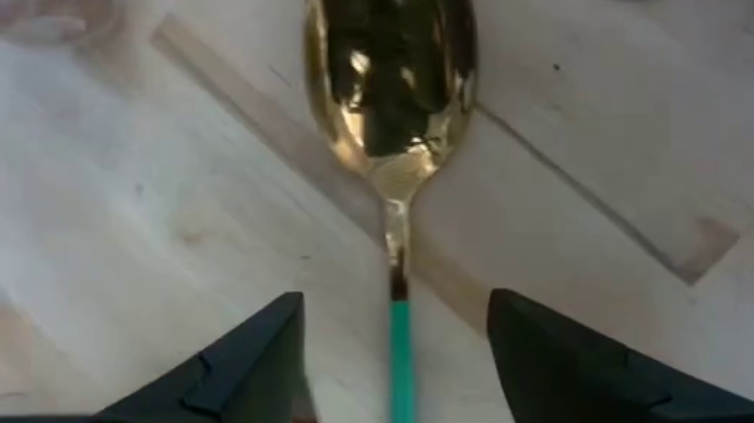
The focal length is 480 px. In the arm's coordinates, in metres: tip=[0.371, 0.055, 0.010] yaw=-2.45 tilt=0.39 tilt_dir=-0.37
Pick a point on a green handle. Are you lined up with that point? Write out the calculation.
Green handle: pixel (402, 388)
Spot straight below the gripper: (413, 305)
Offset right in the picture ≈ -0.002 m
Offset up in the picture ≈ -0.022 m
Picture right, in the arm's axes = (cos(yaw), sin(yaw)) = (cos(-2.45), sin(-2.45)) = (-0.770, -0.638)
Picture up, in the arm's axes = (-sin(yaw), cos(yaw)) = (0.638, -0.770)
Move = offset right · picture right + offset up · picture up = -0.002 · (-0.770, -0.638) + (-0.022) · (0.638, -0.770) = (-0.012, 0.018) m
Target = tip + move = (0.371, 0.055) + (-0.012, 0.018) = (0.359, 0.073) m
Distance to move = √((-0.012)² + 0.018²) = 0.022 m
Lined up (within 0.02 m)? 0.022 ≥ 0.02, so no
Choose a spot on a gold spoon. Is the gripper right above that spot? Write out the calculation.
Gold spoon: pixel (389, 61)
Spot straight below the gripper: (413, 305)
Offset right in the picture ≈ -0.005 m
Offset up in the picture ≈ 0.058 m
Picture right, in the arm's axes = (cos(yaw), sin(yaw)) = (cos(-2.45), sin(-2.45)) = (-0.770, -0.638)
Picture up, in the arm's axes = (-sin(yaw), cos(yaw)) = (0.638, -0.770)
Move = offset right · picture right + offset up · picture up = -0.005 · (-0.770, -0.638) + 0.058 · (0.638, -0.770) = (0.041, -0.041) m
Target = tip + move = (0.371, 0.055) + (0.041, -0.041) = (0.412, 0.014) m
Distance to move = √(0.041² + (-0.041)²) = 0.058 m
Lined up (within 0.02 m)? 0.058 ≥ 0.02, so no
